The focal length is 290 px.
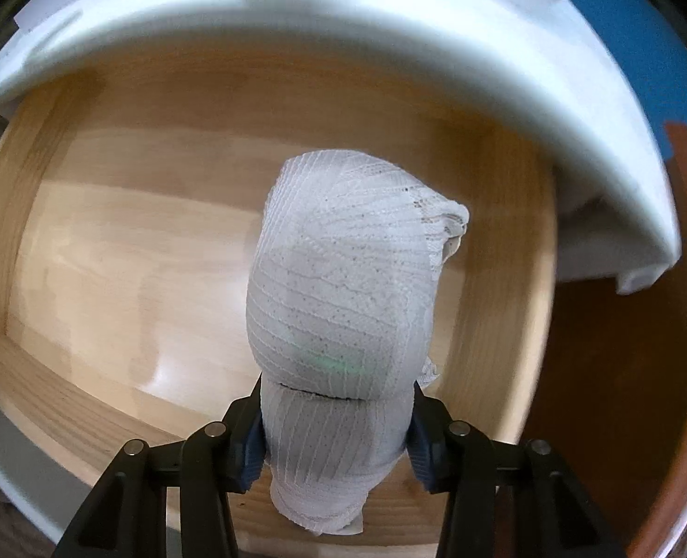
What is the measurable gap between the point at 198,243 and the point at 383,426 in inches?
5.92

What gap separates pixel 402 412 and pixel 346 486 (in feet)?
0.114

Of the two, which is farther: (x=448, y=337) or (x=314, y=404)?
(x=448, y=337)

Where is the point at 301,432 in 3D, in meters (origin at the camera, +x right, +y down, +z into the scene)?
(-0.012, 0.045, 0.075)

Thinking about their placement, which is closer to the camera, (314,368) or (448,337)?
(314,368)

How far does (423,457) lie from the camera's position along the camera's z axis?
0.069 metres

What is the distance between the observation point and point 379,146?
18.5cm

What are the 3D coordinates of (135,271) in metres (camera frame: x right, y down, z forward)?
(-0.138, -0.008, 0.156)

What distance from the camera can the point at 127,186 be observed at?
0.160 meters

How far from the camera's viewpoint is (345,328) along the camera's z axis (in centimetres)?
6.9

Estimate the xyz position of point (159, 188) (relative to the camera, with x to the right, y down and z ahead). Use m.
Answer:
(-0.127, -0.066, 0.163)

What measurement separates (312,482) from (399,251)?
0.081 metres

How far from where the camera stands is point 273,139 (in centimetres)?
17.6

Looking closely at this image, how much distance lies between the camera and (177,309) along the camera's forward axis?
0.157 meters

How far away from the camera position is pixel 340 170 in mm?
78

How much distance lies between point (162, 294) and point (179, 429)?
9.1 centimetres

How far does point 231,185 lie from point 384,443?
0.168m

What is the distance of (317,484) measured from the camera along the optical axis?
8.0cm

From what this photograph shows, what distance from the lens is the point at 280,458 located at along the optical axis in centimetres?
7.9

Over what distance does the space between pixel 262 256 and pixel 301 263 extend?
0.51 inches

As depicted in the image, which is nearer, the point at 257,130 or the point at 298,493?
the point at 298,493
